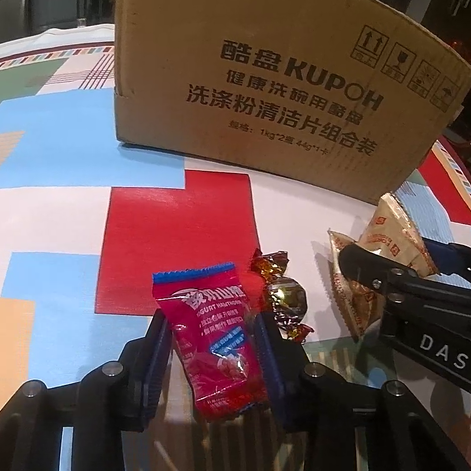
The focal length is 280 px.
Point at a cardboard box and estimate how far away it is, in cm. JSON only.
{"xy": [245, 60], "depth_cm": 13.3}
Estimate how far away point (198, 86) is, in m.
0.152
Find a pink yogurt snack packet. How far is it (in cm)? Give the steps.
Position in the image: (202, 303)
Opposite edges: (177, 351), (245, 325)
Size in the image = √((245 - 177)² + (351 - 325)²) = 73 px
Real size ≈ 3.2 cm
Depth = focal length × real size / size in the image = 280 × 3.2 / 73 = 12.3 cm
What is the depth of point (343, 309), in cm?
15.6
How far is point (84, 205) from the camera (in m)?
0.168
